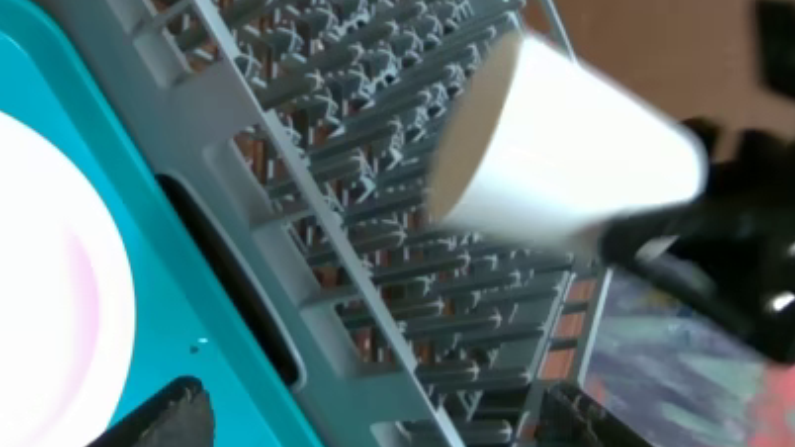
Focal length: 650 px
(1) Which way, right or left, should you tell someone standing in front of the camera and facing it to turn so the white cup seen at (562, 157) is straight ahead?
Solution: Left.
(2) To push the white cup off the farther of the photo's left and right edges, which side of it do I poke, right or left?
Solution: Right.
